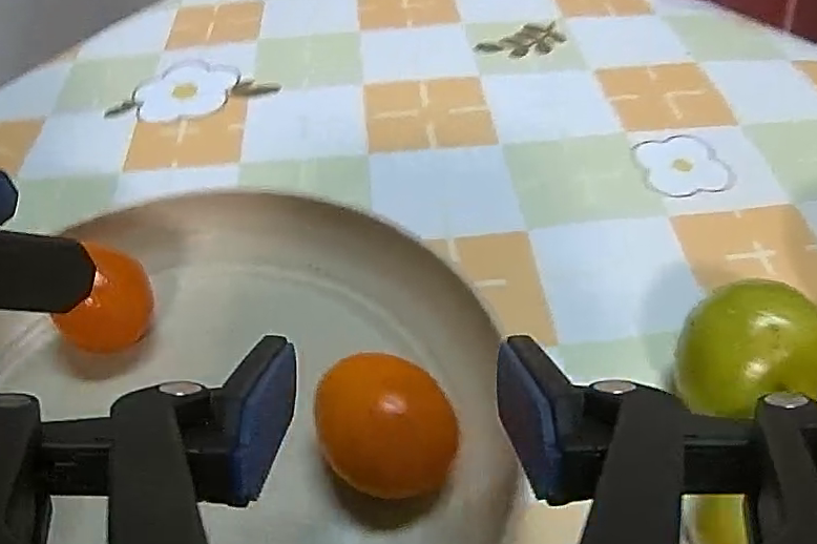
open gripper how much for the round orange @ column 386, row 427?
3.6 cm.
Determine whether the plate @ column 241, row 266 or the round orange @ column 386, row 427 is closer to the camera.
The round orange.
Find the distance between the green fruit @ column 754, row 337 and the camera.
18.8 cm.
